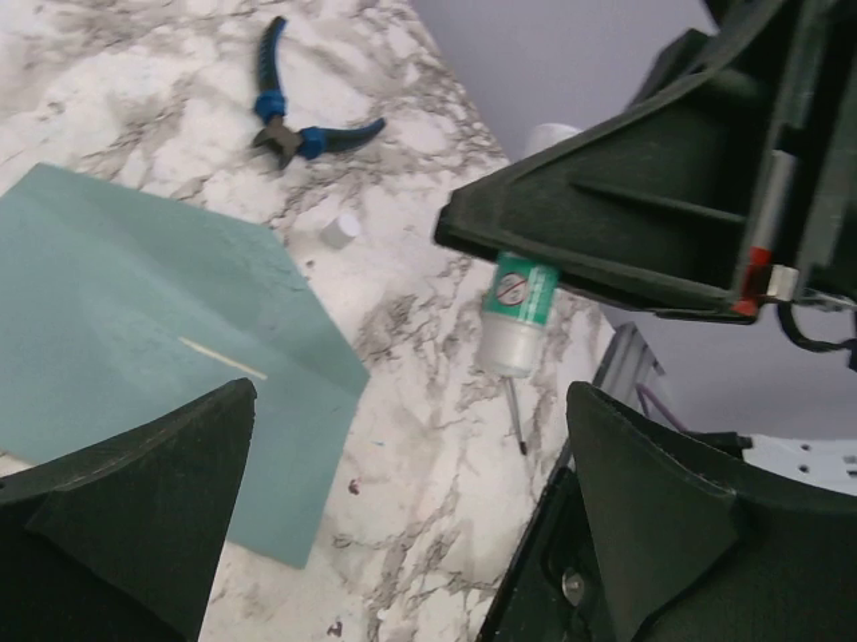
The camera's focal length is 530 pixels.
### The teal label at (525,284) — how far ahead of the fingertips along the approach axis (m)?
0.024 m

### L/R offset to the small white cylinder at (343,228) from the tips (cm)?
Left 5.8 cm

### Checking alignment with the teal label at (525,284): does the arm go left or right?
Right

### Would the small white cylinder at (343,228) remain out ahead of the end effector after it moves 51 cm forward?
Nope

